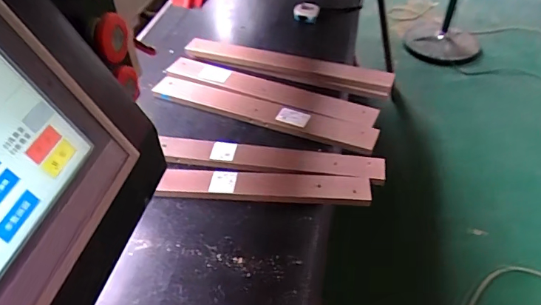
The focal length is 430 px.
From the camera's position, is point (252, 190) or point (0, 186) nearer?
point (0, 186)

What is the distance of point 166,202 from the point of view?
0.74 metres

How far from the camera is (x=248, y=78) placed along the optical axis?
1.03 m

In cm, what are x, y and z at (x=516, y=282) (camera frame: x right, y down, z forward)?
(94.1, 49.6, 164.2)

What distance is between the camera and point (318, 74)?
39.88 inches

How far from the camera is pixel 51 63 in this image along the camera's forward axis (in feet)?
0.83

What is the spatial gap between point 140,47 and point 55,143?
1.654 feet

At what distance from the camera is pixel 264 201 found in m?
0.74

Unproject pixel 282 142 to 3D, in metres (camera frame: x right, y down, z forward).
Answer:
(0.024, -0.020, 0.849)

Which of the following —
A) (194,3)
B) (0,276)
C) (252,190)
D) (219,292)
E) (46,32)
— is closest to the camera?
(0,276)

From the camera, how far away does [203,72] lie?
3.484ft

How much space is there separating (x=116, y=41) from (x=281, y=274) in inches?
16.50

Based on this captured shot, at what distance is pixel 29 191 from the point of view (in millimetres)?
232

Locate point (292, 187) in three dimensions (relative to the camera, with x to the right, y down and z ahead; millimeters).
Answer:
(38, 61, 741)

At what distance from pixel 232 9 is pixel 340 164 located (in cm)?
82.1

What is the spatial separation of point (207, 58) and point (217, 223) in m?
0.56

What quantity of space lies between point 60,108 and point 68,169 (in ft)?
0.12

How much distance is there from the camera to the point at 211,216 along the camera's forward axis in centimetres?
72.2

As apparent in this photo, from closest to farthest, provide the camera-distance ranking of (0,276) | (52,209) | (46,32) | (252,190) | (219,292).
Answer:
(0,276) < (52,209) < (46,32) < (219,292) < (252,190)

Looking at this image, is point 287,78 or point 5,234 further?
point 287,78

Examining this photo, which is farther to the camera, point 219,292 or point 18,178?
point 219,292

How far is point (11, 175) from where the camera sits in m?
0.22

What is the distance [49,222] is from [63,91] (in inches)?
3.12
